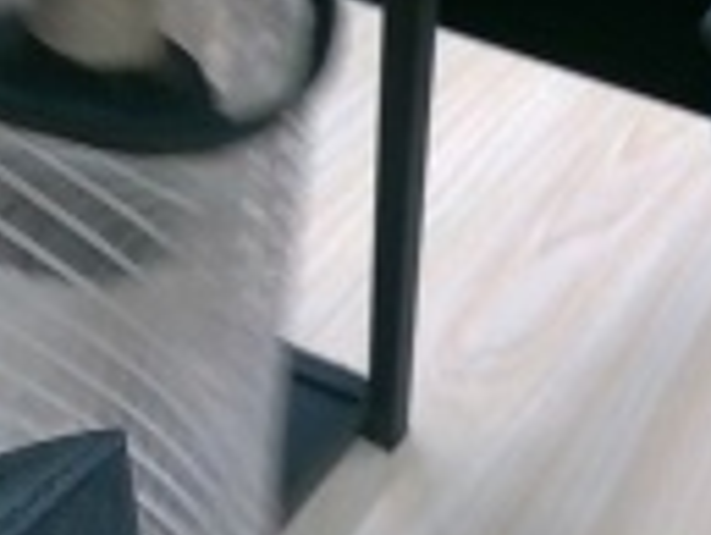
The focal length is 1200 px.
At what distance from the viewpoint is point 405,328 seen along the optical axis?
355 mm

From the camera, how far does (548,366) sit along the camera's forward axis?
42.4cm

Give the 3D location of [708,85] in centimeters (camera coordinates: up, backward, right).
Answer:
(21.2, -135.8, 40.5)

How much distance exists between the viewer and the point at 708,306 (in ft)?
1.488

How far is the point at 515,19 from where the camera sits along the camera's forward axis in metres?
1.457

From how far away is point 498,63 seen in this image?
23.38 inches

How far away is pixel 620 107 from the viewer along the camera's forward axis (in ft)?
1.870

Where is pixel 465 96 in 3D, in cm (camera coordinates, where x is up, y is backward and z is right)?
(7.8, -56.8, 5.3)

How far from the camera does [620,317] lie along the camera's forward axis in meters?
0.448

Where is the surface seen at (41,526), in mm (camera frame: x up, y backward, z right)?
(-17, -83, -20)

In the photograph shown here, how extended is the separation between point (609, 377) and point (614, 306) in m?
0.041

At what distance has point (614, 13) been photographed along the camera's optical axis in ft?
4.497

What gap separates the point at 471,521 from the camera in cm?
36.5
